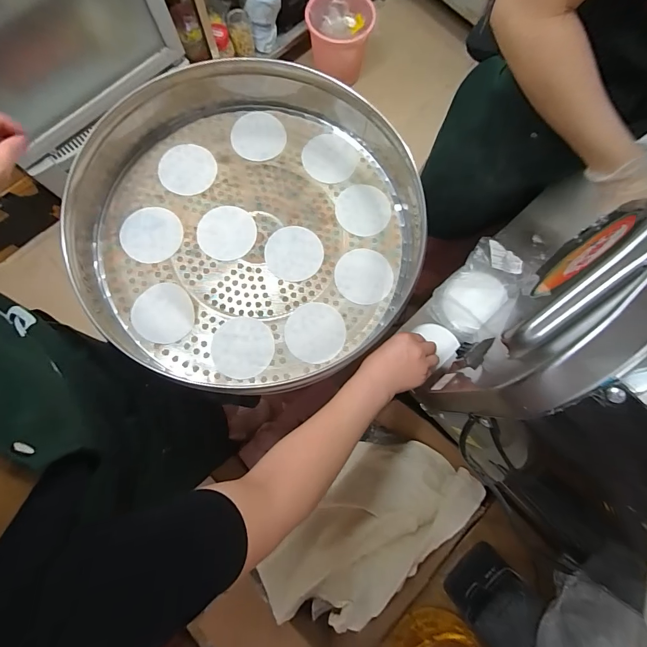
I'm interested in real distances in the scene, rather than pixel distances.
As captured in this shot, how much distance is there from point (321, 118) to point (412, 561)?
0.83 metres

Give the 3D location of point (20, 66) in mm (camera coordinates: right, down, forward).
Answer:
(-889, -752, 1032)

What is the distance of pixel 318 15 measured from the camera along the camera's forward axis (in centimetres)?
144.8

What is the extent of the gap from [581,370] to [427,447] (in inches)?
20.15

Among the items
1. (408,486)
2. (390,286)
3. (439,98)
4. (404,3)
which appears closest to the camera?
(390,286)

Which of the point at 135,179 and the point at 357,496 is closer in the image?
the point at 135,179

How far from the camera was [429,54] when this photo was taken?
5.030 feet

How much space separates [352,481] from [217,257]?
0.52 metres

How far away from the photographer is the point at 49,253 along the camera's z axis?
148.1 cm

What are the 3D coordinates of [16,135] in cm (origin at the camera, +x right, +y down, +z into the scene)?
(-36.5, -22.4, 41.9)

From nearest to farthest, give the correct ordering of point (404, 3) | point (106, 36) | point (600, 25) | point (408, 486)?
point (600, 25) < point (408, 486) < point (106, 36) < point (404, 3)

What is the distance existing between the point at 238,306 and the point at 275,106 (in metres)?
0.37

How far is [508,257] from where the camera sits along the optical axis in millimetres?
581

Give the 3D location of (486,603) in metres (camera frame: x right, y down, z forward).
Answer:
(0.246, 0.423, 0.532)

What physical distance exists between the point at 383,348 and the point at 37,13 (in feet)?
4.46

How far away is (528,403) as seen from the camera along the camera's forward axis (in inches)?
10.25

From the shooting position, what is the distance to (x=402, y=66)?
1.56 metres

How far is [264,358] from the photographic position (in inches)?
21.43

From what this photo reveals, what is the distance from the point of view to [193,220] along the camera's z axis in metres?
0.59

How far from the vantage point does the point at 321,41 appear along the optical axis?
4.846 feet

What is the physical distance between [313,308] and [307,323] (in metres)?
0.03

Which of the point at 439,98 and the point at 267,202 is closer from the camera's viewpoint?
the point at 267,202

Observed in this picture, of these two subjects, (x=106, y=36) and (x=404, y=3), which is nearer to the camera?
(x=106, y=36)
